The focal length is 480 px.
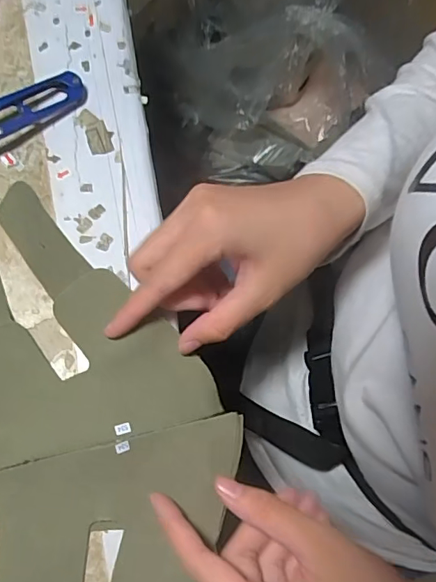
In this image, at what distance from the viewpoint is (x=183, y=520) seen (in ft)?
0.751

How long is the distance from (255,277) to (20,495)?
168 mm

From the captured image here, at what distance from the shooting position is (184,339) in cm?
27.0

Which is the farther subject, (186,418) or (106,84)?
(106,84)

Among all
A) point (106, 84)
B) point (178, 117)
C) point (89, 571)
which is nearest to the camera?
point (89, 571)

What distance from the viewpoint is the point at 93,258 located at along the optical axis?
0.945 feet

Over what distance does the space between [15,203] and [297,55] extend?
1.182 feet

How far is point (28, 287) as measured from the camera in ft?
0.894

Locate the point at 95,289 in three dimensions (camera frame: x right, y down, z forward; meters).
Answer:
(-0.075, 0.001, 0.281)

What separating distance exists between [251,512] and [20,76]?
0.972 feet

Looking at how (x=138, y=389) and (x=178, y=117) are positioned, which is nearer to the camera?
(x=138, y=389)

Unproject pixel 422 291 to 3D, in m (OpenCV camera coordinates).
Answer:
(0.081, 0.003, 0.217)

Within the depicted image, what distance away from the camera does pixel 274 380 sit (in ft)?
1.247

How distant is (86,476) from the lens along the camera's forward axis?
24.2 cm

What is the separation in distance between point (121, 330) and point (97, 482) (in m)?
0.084

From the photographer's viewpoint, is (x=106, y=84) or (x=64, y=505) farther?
(x=106, y=84)

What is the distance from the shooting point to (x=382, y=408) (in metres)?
0.288

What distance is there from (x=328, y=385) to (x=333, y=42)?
1.012 ft

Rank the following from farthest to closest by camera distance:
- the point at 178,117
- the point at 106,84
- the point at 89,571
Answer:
the point at 178,117 > the point at 106,84 > the point at 89,571

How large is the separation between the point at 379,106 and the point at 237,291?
14.7cm

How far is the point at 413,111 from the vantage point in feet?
1.037

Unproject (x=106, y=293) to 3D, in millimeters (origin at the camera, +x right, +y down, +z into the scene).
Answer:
(-68, 3, 281)

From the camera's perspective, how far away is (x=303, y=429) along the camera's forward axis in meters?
0.349
